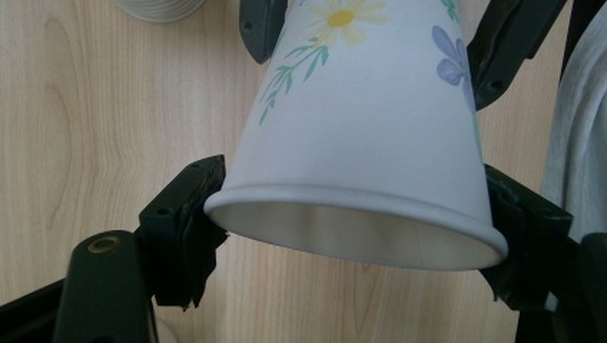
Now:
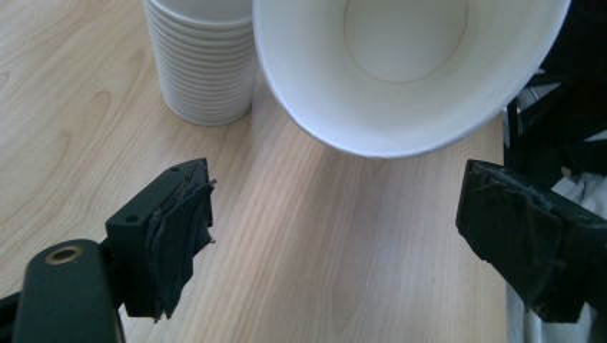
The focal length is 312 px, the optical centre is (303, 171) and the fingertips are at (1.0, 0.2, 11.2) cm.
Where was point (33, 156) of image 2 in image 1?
[43, 121]
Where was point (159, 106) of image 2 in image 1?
[116, 14]
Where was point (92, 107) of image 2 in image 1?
[53, 45]
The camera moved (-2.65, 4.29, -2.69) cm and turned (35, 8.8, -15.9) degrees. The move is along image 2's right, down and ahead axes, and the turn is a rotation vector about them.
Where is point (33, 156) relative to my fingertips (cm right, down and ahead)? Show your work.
Same point in image 1: (43, 121)
Lens distortion: small
Corrected for the turn = (43, 121) rotated by (-35, -8.8, 15.9) degrees = (-56, 232)
Disparity in x = -56 − 33 = -89 px
Pixels from centre = -56 − 303 = -359 px
Depth = (focal length × move right − pixels from centre × move ahead) ÷ disparity = (312 × (-2.65) − (-359) × (-2.69)) ÷ (-89) = (-826.8 − 965.71) ÷ (-89) = -1792.51 ÷ (-89) = 20.1 cm
Right of the camera ≈ -17.6 cm
Down from the camera ≈ -1.0 cm
Offset = (right, down, depth) − fingertips = (-17.6, -1.0, 20.1) − (1.0, 0.2, 11.2) = (-18.6, -1.2, 8.9) cm
Between the fingers? no
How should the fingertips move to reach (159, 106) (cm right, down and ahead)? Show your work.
Same point in image 1: (116, 14)
Lens distortion: small
Corrected for the turn = (116, 14) rotated by (-35, -8.8, 15.9) degrees = (102, 162)
Disparity in x = 102 − 159 = -57 px
Pixels from centre = 102 − 303 = -201 px
Depth = (focal length × move right − pixels from centre × move ahead) ÷ disparity = (312 × (-2.65) − (-201) × (-2.69)) ÷ (-57) = (-826.8 − 540.69) ÷ (-57) = -1367.49 ÷ (-57) = 24.0 cm
Right of the camera = (x − centre x) × depth ÷ focal length = (159 − 303) × 24.0 ÷ 312 = -11.1 cm
Down from the camera = (y − centre y) × depth ÷ focal length = (106 − 171) × 24.0 ÷ 312 = -5.0 cm
Offset = (right, down, depth) − fingertips = (-11.1, -5.0, 24.0) − (1.0, 0.2, 11.2) = (-12.1, -5.2, 12.8) cm
Between the fingers? no
